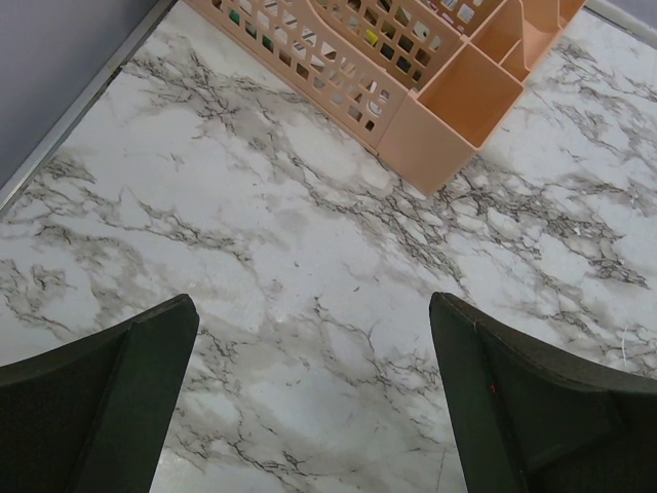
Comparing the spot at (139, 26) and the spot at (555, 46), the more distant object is the spot at (555, 46).
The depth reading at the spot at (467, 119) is 39 centimetres.
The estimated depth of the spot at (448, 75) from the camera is 36 centimetres.
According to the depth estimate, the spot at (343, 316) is 33 centimetres from the camera.
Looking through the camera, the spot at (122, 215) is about 32 centimetres away.
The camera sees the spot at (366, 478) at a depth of 30 centimetres.
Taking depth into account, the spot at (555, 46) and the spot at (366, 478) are 51 centimetres apart.
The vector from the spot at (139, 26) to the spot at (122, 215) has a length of 20 centimetres.
